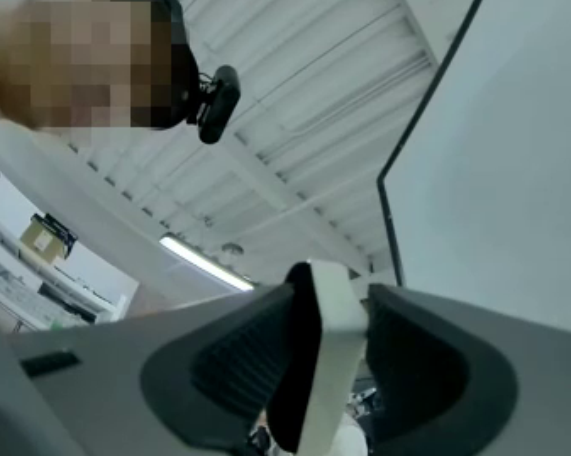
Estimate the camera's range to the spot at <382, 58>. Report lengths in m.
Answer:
1.25
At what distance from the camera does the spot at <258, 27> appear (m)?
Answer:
1.23
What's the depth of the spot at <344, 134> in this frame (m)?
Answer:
1.74
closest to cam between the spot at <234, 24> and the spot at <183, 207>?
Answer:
spot at <234, 24>
